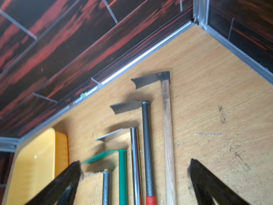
Operator: Give me the range from the camera to the wooden-handled small hoe at x=167, y=124. [centimeters]
Robot: 32.1
Operator: Give me the range from the camera to the spot at x=90, y=73. [centimeters]
Robot: 50.5
Operator: Give me the range from the camera to the spot at x=195, y=144. [centimeters]
Robot: 29.6
